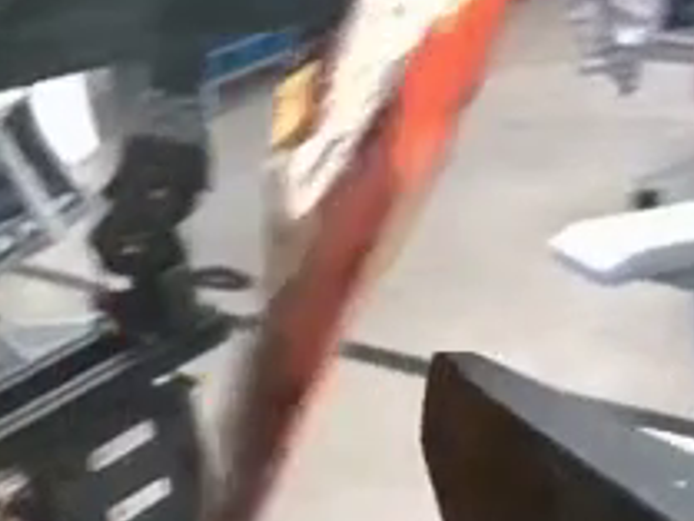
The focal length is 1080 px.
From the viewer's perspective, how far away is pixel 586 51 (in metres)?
3.002

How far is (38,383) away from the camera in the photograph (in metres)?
0.687

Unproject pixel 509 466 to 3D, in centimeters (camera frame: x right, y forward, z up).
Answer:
(1.3, 9.5, -1.7)

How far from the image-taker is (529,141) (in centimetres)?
405.3

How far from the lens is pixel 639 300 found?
2715 millimetres

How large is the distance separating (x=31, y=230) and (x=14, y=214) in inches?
2.22

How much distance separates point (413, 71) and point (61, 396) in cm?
58.4

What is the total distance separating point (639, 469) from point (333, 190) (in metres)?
0.049

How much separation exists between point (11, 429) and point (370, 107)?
0.561 meters

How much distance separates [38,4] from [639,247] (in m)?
0.769

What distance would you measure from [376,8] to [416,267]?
3.013 metres

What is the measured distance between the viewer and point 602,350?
8.264 ft

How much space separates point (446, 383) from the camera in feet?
0.357

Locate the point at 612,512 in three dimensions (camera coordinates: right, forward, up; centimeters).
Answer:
(1.8, 8.2, -1.8)

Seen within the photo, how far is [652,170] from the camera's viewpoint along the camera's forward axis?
11.593 ft

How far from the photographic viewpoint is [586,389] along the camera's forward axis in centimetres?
237.3

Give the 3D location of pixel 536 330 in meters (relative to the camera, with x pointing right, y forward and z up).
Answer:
(0.418, 2.667, -0.159)

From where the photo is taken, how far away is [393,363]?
8.555 ft
